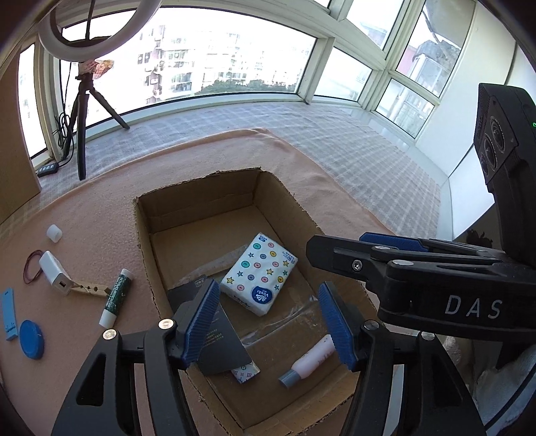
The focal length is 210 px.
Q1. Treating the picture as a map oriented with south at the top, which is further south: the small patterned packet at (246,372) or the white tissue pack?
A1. the white tissue pack

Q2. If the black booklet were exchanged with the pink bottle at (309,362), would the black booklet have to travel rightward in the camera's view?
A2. yes

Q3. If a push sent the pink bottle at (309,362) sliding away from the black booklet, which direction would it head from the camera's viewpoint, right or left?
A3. right

